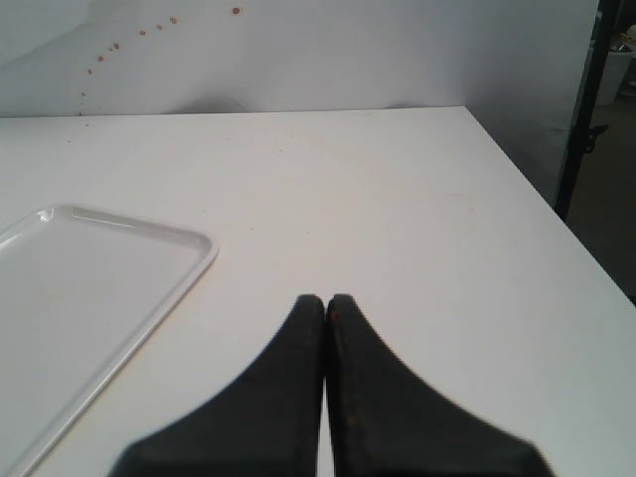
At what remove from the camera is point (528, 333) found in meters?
0.359

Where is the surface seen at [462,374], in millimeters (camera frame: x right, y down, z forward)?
(97, 104, 327)

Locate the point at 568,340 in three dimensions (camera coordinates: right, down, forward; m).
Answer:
(0.180, 0.088, 0.354)

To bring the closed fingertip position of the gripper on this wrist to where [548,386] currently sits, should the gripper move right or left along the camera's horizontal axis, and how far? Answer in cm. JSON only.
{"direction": "right", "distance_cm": 14.8}

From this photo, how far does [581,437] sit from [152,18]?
64.7cm

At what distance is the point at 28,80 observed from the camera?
67.8 cm

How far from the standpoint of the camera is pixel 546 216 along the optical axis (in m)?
0.493

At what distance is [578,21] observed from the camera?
0.659 metres

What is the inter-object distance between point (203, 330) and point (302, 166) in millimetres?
272

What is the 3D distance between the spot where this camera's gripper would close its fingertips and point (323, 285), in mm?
282

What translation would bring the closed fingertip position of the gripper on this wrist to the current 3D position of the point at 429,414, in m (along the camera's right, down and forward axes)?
(0.013, -0.007, -0.054)

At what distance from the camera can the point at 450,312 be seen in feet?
1.236

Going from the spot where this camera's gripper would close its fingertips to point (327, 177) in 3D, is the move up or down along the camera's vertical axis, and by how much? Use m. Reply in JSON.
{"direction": "up", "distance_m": 0.080}

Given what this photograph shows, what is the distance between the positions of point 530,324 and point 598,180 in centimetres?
214.5

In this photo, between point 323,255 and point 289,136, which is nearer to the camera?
point 323,255

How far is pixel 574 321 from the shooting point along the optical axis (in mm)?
370

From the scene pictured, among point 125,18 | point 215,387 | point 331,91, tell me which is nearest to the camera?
point 215,387

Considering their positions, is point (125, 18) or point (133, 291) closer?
point (133, 291)

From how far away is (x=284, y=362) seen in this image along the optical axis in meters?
0.083

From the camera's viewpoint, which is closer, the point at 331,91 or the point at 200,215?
the point at 200,215

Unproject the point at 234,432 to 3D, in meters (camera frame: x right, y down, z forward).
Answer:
(-0.010, 0.026, 0.059)

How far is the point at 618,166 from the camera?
2309mm

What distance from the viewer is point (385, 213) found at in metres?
0.494

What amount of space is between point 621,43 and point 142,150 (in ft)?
11.943

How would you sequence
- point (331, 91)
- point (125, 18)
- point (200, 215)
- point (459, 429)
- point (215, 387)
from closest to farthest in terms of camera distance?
point (459, 429)
point (215, 387)
point (200, 215)
point (125, 18)
point (331, 91)

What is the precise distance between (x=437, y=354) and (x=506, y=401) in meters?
0.052

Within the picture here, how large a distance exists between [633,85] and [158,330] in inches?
150.60
